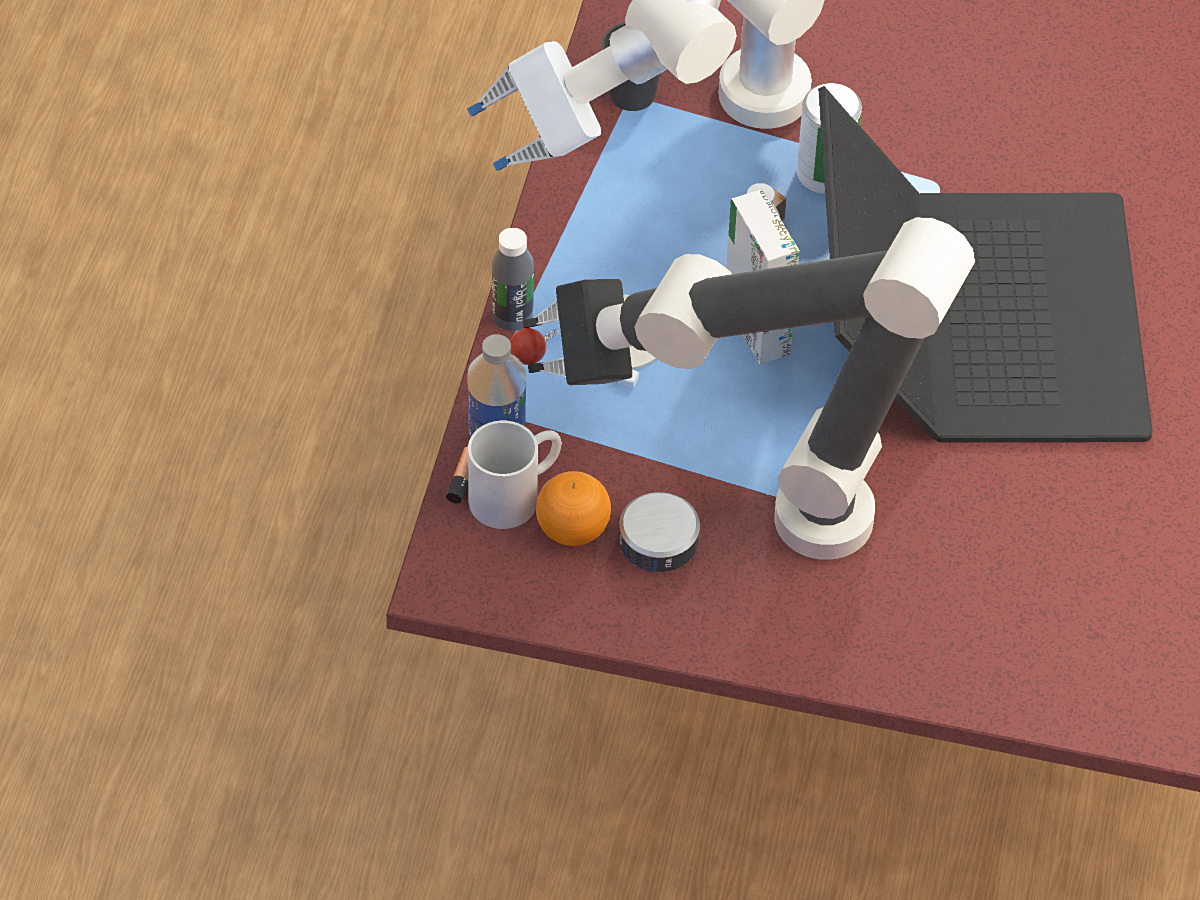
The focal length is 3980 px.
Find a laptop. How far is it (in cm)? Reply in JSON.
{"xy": [1015, 309], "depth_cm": 440.9}
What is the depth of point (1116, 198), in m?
4.51
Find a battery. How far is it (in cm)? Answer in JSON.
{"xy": [459, 480], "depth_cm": 424.6}
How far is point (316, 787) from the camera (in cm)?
475.2
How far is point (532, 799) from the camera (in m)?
4.75
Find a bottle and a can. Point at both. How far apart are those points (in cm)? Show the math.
Bottle: at (496, 385), depth ~ 419.3 cm
Can: at (659, 532), depth ~ 418.9 cm
Offset across the image ~ 23.1 cm
Depth offset = 419.3 - 418.9 = 0.4 cm
Straight-line distance = sqrt(offset across the image**2 + depth offset**2) = sqrt(23.1**2 + 0.4**2) = 23.1 cm
